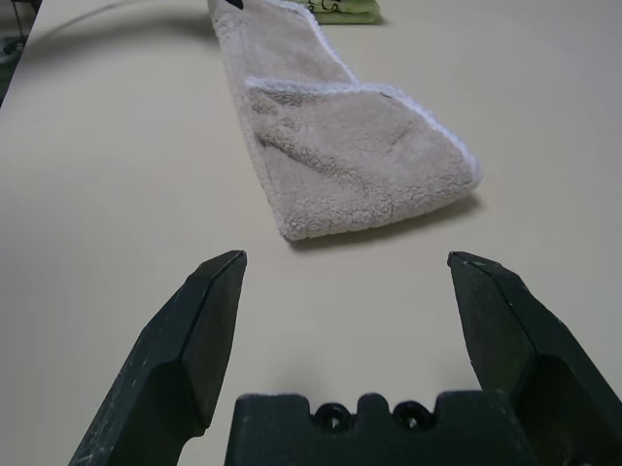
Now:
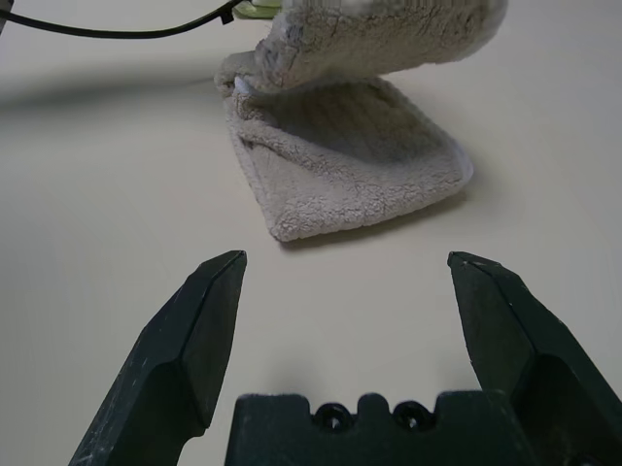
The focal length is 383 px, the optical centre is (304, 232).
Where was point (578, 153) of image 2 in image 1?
[524, 116]
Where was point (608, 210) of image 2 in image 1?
[542, 160]
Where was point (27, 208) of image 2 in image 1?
[33, 153]
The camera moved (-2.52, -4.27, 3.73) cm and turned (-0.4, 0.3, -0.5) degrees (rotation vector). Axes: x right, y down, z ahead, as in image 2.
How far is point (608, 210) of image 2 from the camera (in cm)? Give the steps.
Match in image 1: (542, 160)
Lens distortion: too large to triangulate
Depth by eye ~ 26.6 cm
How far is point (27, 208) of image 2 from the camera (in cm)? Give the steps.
Match in image 1: (33, 153)
Lens distortion: small
Corrected for the turn = (33, 153) rotated by (0.4, -0.3, 0.5) degrees = (30, 148)
Disparity in y = 148 - 208 = -60 px
Pixels from centre = 148 - 232 = -84 px
Depth = (focal length * move down - pixels from centre * move ahead) / disparity = (383 * (-4.27) - (-84) * 3.73) / (-60) = (-1635.41 - (-313.32)) / (-60) = -1322.09 / (-60) = 22.0 cm
